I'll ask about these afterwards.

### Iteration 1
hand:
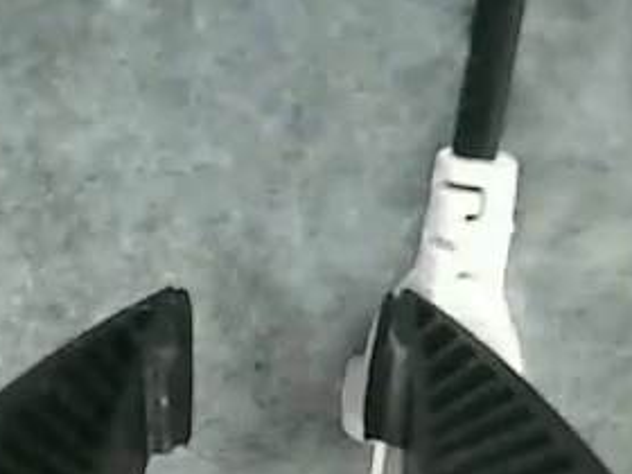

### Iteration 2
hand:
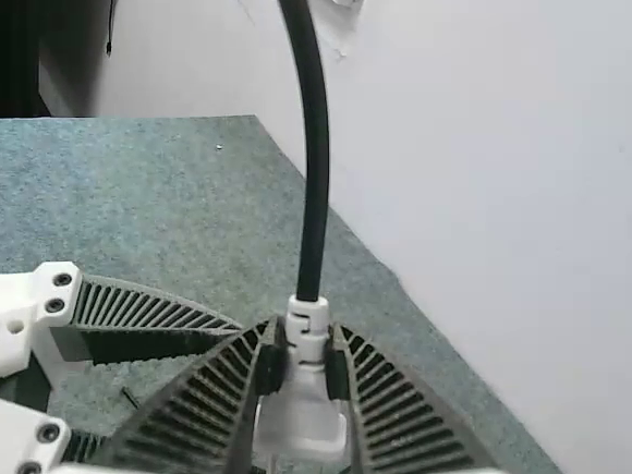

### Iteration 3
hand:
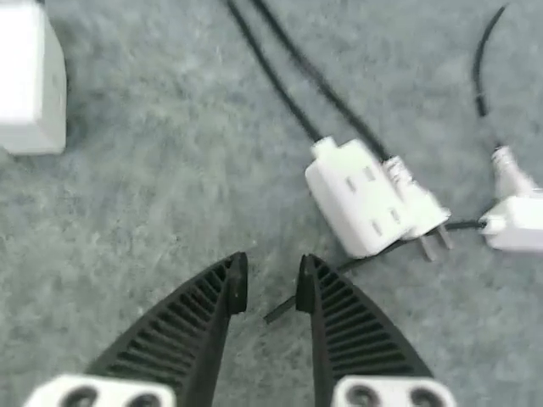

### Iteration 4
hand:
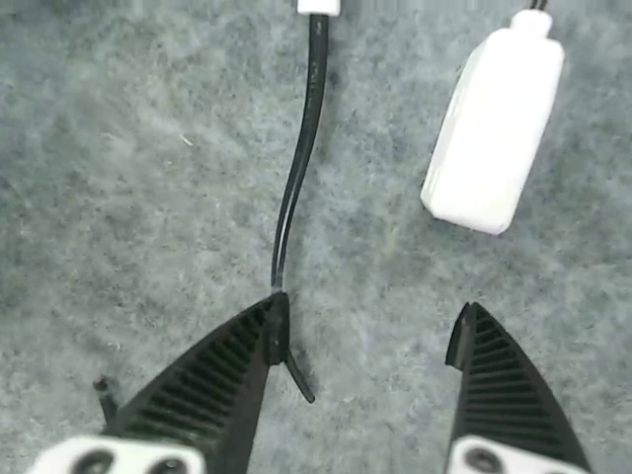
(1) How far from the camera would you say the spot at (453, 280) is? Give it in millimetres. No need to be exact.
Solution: approximately 156 millimetres
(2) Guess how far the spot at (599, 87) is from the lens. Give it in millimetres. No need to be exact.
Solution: approximately 143 millimetres
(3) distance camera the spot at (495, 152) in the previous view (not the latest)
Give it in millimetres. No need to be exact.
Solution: approximately 250 millimetres
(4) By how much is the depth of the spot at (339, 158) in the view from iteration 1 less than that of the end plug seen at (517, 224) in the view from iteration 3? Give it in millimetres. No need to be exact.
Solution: 71 millimetres
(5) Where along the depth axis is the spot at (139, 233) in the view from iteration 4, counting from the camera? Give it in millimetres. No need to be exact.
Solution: approximately 152 millimetres
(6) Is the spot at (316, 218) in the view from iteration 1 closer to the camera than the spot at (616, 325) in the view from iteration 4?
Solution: yes
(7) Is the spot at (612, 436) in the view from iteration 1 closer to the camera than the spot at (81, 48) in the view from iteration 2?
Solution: yes
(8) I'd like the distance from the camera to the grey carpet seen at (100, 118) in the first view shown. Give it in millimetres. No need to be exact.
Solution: approximately 127 millimetres
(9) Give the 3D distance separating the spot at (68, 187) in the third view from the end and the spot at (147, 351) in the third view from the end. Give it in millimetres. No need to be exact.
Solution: approximately 455 millimetres
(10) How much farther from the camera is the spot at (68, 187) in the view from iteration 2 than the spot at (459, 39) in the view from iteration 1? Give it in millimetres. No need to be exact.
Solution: 448 millimetres
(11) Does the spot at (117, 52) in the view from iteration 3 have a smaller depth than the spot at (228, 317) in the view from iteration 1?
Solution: no
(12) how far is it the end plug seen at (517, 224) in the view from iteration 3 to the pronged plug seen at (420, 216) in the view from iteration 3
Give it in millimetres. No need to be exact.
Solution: approximately 58 millimetres
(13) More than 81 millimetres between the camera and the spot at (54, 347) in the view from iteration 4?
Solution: yes
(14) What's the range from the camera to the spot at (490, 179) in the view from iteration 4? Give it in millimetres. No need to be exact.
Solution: approximately 120 millimetres
